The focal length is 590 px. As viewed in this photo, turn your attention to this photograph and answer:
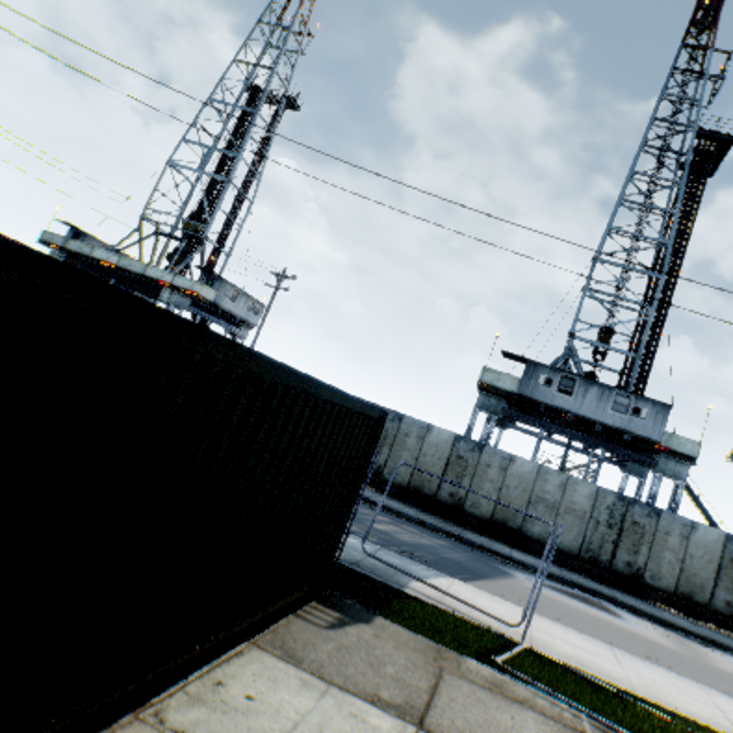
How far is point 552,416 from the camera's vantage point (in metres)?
29.8

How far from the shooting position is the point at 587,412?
27348 mm

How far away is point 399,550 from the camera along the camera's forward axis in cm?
1633

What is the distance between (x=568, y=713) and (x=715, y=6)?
43547 millimetres

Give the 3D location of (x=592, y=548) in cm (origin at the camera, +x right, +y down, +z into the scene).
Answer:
(894, 711, 2315)

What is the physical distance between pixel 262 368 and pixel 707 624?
2321 cm

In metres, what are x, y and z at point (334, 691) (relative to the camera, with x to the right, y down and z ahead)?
(-0.30, 3.44, 6.68)

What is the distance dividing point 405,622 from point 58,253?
41.5 metres

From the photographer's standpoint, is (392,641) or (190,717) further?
(392,641)

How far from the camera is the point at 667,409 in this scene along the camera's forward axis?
26.5 metres

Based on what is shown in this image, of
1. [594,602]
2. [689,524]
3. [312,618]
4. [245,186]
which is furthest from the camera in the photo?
[245,186]

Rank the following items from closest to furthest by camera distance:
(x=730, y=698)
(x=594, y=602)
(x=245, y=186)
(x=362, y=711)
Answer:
(x=362, y=711) < (x=730, y=698) < (x=594, y=602) < (x=245, y=186)

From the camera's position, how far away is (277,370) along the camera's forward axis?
5.55 metres

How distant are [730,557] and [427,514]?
11.6 m

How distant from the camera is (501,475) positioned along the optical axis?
24.5 metres

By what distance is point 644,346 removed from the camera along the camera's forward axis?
31971 millimetres

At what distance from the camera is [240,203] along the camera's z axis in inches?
1932

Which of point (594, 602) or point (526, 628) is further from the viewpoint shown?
point (594, 602)

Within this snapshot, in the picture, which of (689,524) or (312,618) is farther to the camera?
(689,524)

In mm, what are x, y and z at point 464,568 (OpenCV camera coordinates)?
(2826, 5651, 16979)

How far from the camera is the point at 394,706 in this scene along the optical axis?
680 centimetres

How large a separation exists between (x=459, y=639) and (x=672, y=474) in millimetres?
21632

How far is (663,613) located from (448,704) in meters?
17.1
